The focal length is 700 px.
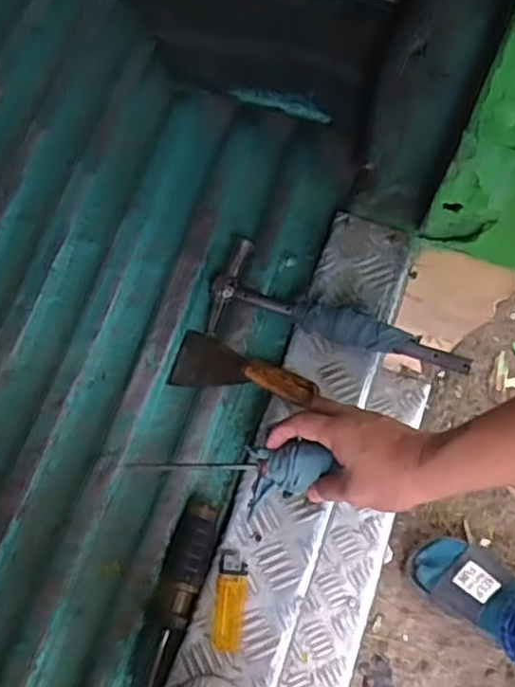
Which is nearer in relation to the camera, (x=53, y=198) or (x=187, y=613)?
(x=187, y=613)

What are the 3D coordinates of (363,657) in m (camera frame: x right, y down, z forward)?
(0.155, 0.458, 1.012)

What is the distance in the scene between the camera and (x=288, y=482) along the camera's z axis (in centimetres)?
58.0

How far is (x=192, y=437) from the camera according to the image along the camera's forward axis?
2.139ft

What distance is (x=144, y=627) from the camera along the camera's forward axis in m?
0.591

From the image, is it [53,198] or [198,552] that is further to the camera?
[53,198]

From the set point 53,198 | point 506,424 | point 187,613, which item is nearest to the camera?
point 506,424

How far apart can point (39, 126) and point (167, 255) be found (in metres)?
0.202

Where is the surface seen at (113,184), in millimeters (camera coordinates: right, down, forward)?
(-151, -166, 739)

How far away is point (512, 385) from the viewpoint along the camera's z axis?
1.169 meters

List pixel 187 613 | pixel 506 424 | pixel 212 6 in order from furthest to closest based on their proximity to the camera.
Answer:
pixel 212 6
pixel 187 613
pixel 506 424

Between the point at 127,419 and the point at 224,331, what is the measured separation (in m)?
0.126

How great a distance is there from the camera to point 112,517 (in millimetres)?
627

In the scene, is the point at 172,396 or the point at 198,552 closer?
the point at 198,552

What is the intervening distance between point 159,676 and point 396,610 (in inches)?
22.07

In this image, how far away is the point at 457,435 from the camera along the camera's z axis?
1.586 feet

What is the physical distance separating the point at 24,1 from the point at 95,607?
2.200 ft

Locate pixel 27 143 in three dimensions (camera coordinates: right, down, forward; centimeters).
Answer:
(-24.4, -21.2, 75.1)

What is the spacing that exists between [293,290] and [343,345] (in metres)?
0.076

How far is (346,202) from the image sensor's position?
0.731 metres

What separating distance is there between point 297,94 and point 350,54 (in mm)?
84

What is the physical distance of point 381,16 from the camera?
578 millimetres

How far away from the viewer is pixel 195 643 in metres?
0.578
